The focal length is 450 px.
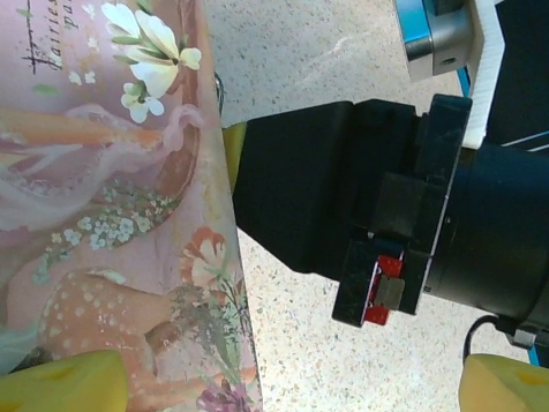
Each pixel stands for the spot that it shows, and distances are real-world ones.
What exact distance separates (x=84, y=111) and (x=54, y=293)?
0.046 meters

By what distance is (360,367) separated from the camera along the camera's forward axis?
0.311 m

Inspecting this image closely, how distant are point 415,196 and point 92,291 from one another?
0.083 m

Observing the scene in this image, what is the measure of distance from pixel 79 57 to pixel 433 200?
0.098m

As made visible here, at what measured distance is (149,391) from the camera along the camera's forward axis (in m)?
0.108

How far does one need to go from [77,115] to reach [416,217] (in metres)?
0.090

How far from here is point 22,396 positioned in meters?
0.071

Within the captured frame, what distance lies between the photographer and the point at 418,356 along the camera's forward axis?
14.63 inches

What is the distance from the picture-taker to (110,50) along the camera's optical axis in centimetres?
12.4

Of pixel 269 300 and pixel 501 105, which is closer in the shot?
pixel 269 300

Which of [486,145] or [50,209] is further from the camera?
[486,145]

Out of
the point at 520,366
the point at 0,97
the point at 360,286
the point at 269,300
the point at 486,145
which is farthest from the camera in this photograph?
the point at 269,300

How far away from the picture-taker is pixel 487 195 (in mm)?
131

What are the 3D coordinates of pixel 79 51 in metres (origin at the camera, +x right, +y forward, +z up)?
(-0.051, 0.118, 0.040)

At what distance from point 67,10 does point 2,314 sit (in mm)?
77

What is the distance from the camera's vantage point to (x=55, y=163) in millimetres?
106

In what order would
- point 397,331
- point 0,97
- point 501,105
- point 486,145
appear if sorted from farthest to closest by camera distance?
point 501,105, point 397,331, point 486,145, point 0,97

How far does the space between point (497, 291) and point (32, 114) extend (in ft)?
0.444

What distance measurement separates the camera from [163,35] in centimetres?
13.8

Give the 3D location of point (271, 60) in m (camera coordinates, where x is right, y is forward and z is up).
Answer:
(-0.002, 0.322, 0.104)

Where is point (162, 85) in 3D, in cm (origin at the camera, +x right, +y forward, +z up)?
(-3.3, 13.4, 3.6)

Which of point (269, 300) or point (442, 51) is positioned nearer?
point (442, 51)

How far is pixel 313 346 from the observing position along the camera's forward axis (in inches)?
11.13
